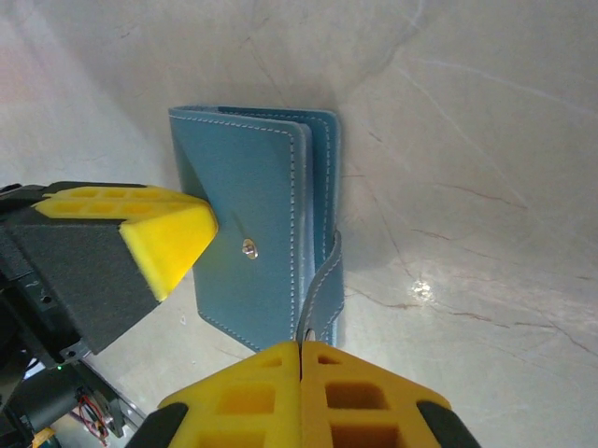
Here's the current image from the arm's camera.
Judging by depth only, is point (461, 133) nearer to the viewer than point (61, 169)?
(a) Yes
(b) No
(a) Yes
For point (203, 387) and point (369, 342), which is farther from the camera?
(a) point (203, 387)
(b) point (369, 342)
(b) point (369, 342)
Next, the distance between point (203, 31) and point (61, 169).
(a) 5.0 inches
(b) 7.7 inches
(b) 7.7 inches
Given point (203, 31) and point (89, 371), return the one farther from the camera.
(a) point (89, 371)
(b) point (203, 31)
(a) point (89, 371)
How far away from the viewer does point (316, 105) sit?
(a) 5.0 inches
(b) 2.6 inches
(a) 5.0 inches
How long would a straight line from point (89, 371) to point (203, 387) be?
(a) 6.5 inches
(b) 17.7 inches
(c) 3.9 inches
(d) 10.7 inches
(b) 17.7 inches
